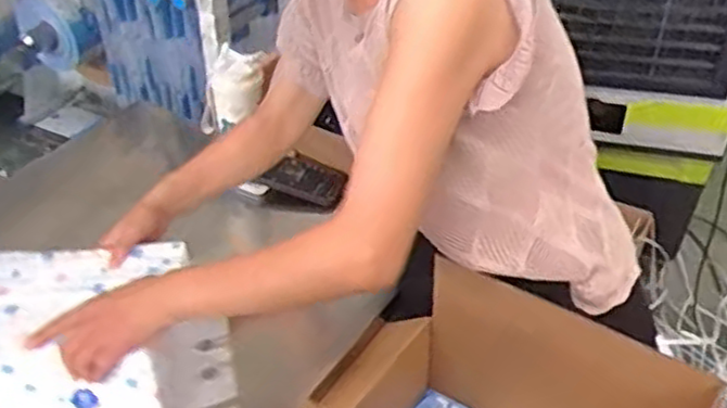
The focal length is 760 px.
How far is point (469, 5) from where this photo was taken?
68.9cm

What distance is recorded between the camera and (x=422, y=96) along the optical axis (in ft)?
2.344

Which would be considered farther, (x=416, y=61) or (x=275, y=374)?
(x=275, y=374)

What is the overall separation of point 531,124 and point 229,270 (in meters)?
0.347

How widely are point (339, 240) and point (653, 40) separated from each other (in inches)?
51.43

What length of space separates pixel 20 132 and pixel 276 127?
1.662 metres

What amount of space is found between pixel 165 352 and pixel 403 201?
324 mm

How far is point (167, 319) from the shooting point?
2.421 feet

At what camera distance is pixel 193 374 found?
868 mm

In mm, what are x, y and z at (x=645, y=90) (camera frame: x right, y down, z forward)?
(659, -266, 1817)

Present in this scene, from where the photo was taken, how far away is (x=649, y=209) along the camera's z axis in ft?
6.372

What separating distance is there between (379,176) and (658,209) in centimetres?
150.9

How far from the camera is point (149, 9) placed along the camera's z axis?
5.945 ft

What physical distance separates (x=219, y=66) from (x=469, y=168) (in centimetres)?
55.0

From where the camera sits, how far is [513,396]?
1047 millimetres

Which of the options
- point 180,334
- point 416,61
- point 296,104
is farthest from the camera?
point 296,104

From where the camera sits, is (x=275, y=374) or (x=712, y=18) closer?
(x=275, y=374)

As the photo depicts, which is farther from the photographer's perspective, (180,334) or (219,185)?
(219,185)

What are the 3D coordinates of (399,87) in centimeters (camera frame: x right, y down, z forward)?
(3.3, -10.7, 70.2)

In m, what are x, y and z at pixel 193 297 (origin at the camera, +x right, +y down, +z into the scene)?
(-0.165, 0.091, 0.729)

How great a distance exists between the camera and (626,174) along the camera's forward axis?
194.1 centimetres

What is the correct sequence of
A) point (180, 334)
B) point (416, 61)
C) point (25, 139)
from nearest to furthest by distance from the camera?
point (416, 61)
point (180, 334)
point (25, 139)

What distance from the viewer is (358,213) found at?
0.707m
